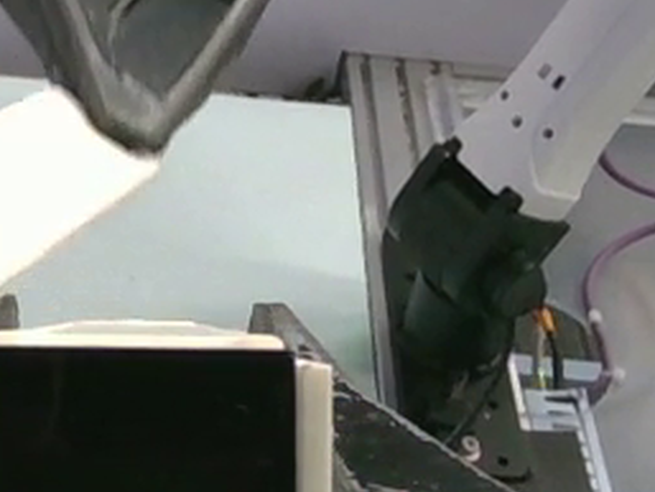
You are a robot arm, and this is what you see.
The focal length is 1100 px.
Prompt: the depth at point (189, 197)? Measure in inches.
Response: 31.1 inches.

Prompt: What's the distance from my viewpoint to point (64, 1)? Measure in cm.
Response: It's 22.6 centimeters away.

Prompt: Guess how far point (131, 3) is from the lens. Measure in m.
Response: Depth: 0.234 meters.

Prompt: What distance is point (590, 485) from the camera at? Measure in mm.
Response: About 670 millimeters from the camera.

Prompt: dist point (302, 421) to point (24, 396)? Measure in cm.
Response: roughly 2.2 centimeters

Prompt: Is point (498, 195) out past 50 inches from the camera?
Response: no

